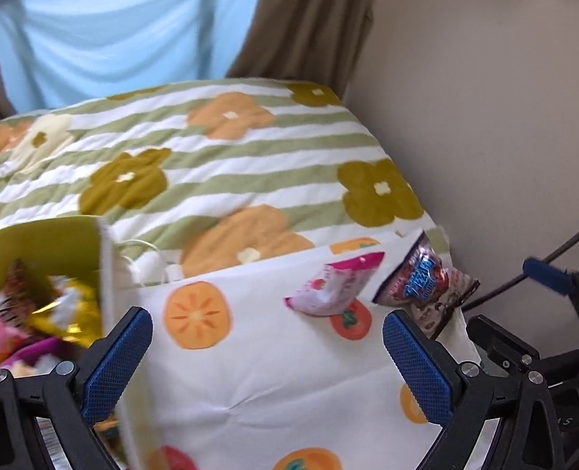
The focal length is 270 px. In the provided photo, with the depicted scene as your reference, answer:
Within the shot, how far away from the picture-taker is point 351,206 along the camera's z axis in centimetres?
72.4

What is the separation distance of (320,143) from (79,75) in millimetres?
1215

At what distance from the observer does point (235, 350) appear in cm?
29.5

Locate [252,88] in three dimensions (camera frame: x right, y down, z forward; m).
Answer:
(-0.142, -0.596, 0.997)

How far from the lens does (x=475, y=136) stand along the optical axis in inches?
25.77

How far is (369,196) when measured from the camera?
0.76 meters

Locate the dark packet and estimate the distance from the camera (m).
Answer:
(429, 281), 0.321 m

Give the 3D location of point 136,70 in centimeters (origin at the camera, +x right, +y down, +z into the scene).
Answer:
(-72.9, -80.9, 100.6)

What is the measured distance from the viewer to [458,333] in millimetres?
318

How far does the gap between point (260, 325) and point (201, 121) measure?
2.471ft

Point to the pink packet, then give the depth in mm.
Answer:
(335, 282), 296 mm

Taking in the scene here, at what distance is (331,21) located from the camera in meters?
0.94

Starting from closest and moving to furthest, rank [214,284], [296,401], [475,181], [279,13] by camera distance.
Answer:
[296,401]
[214,284]
[475,181]
[279,13]

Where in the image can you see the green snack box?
(23,245)

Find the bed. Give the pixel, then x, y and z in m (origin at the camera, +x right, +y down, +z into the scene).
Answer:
[189,155], at (-0.289, -0.232, 0.736)

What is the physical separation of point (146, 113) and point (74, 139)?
11.17 inches

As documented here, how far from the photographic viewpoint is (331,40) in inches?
39.94

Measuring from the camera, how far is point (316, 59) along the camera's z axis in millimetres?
1123

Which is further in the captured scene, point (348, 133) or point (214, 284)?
point (348, 133)

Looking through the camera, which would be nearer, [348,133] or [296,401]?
[296,401]

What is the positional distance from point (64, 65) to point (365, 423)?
1.65 metres

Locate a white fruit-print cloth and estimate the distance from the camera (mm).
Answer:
(268, 388), 277 mm
